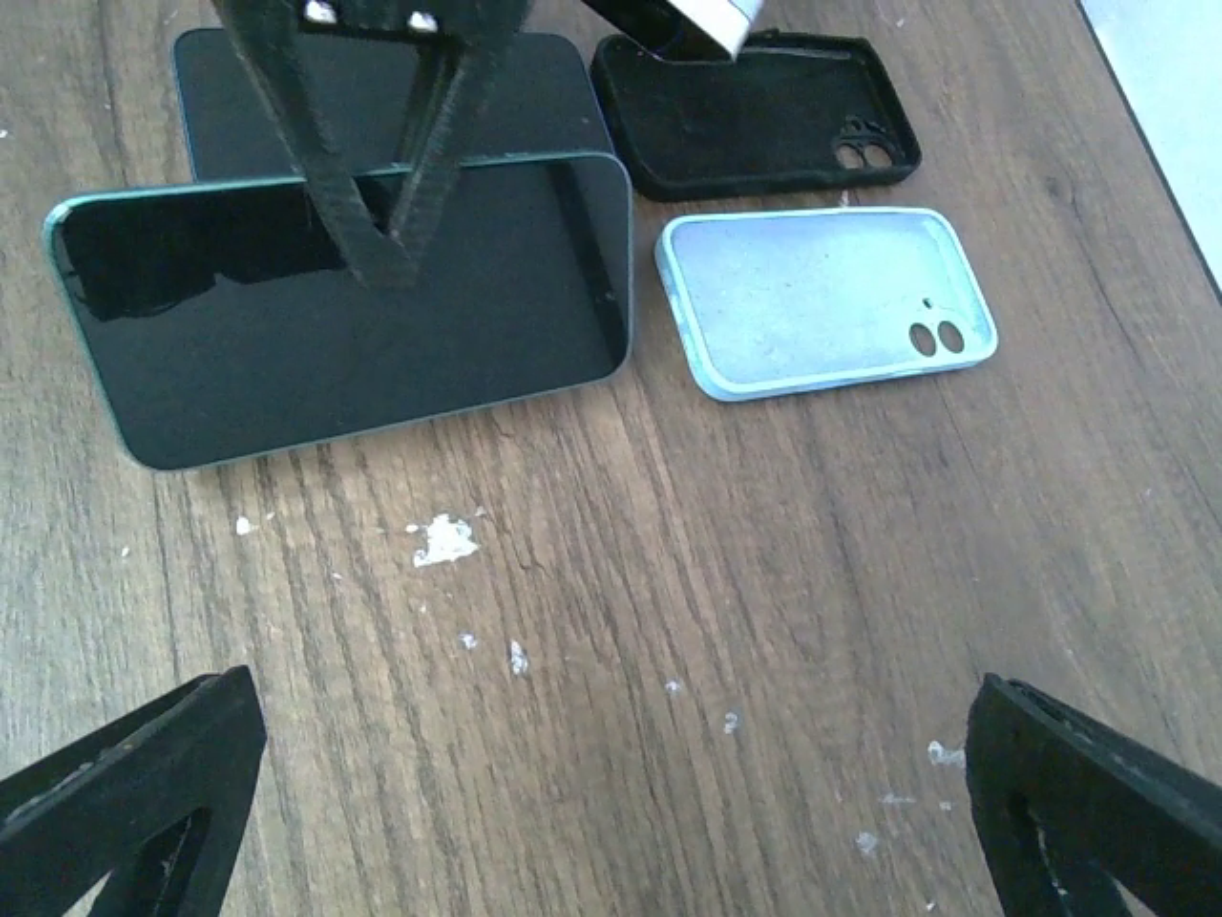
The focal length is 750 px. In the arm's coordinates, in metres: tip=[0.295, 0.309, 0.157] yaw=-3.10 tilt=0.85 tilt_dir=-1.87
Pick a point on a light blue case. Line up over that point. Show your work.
Light blue case: at (791, 300)
Going straight down, the gripper lands at: (450, 729)
Gap right in the picture ≈ 0.124 m
Gap up in the picture ≈ 0.164 m
Picture right, in the arm's axes = (cos(yaw), sin(yaw)) = (cos(-3.10), sin(-3.10)) = (-0.999, -0.042)
Picture up, in the arm's axes = (-sin(yaw), cos(yaw)) = (0.042, -0.999)
Move = gap right · picture right + gap up · picture up = 0.124 · (-0.999, -0.042) + 0.164 · (0.042, -0.999) = (-0.117, -0.169) m
New position = tip + move = (0.295, 0.309) + (-0.117, -0.169) = (0.178, 0.140) m
Distance to move = √((-0.117)² + (-0.169)²) = 0.206 m
Lined up before the move (within 0.02 m)? 0.206 ≥ 0.02, so no
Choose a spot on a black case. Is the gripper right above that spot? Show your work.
Black case: at (804, 115)
Going straight down, the gripper lands at: (450, 729)
Gap right in the picture ≈ 0.138 m
Gap up in the picture ≈ 0.262 m
Picture right, in the arm's axes = (cos(yaw), sin(yaw)) = (cos(-3.10), sin(-3.10)) = (-0.999, -0.042)
Picture up, in the arm's axes = (-sin(yaw), cos(yaw)) = (0.042, -0.999)
Move = gap right · picture right + gap up · picture up = 0.138 · (-0.999, -0.042) + 0.262 · (0.042, -0.999) = (-0.127, -0.268) m
New position = tip + move = (0.295, 0.309) + (-0.127, -0.268) = (0.168, 0.041) m
Distance to move = √((-0.127)² + (-0.268)²) = 0.297 m
Lined up (within 0.02 m)? 0.297 ≥ 0.02, so no
